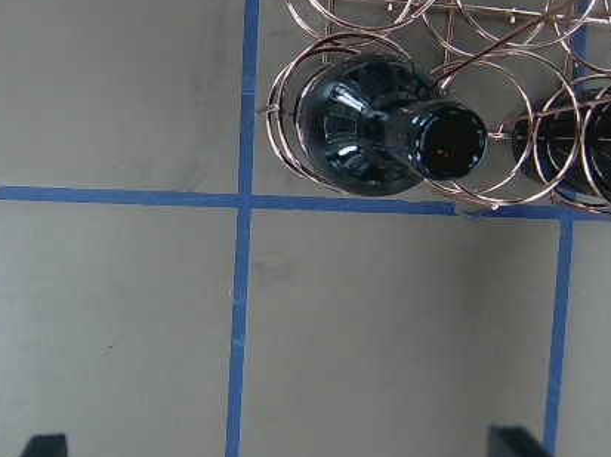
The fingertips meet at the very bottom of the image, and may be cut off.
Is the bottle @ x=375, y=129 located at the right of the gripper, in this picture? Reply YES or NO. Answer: YES.
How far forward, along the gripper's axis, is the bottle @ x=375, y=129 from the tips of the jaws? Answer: Approximately 15.3 cm.
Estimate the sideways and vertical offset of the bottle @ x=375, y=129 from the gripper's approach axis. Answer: Right 5.5 cm and up 6.9 cm.
